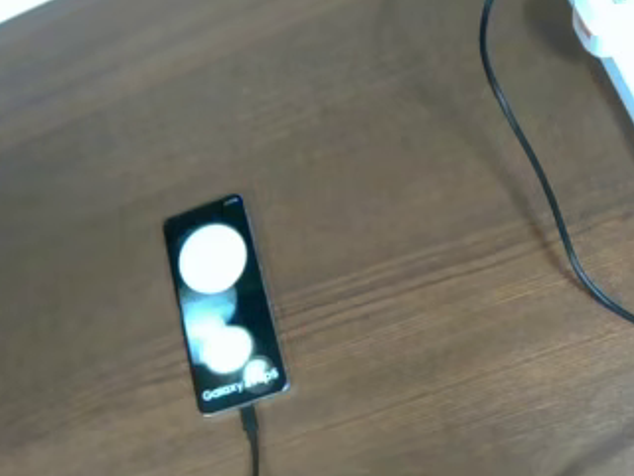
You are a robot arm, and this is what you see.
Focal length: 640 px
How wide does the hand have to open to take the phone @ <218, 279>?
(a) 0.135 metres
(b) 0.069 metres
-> b
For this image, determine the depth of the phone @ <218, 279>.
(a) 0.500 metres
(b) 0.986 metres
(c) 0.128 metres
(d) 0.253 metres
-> a
